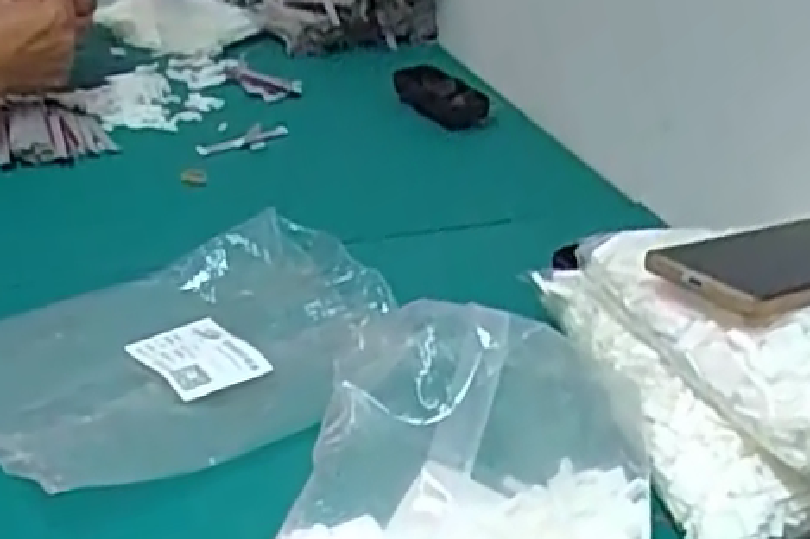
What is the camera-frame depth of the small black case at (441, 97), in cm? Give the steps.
Edges: (395, 71), (485, 122)
Actual size across the line of sight ≈ 10.2 cm
Size in pixels = √((485 - 395)² + (122 - 71)²) = 103 px
Focal length ≈ 1000 px
Depth = focal length × actual size / size in pixels = 1000 × 10.2 / 103 = 99.0 cm
